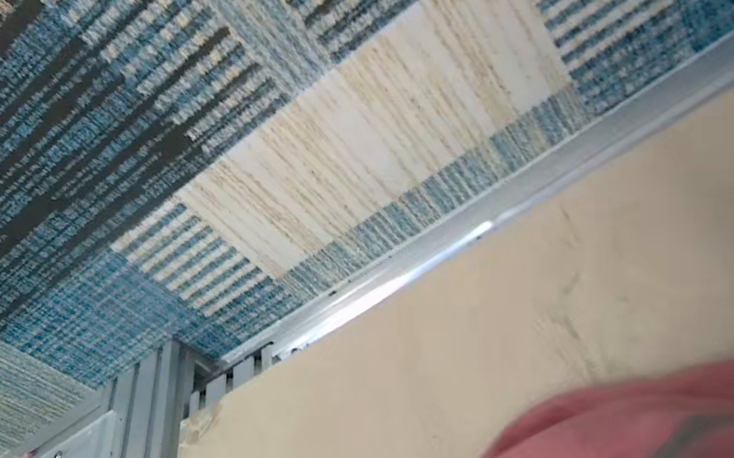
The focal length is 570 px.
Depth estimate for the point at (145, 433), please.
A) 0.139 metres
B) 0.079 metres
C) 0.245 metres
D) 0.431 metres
D)
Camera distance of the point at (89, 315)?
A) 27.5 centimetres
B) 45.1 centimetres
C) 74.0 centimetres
B)
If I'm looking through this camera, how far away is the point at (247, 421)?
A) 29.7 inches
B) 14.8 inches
B)
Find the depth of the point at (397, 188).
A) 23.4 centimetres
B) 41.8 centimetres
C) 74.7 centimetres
B)
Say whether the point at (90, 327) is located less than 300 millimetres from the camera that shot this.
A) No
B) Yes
A)
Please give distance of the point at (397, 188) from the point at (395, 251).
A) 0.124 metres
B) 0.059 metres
B)
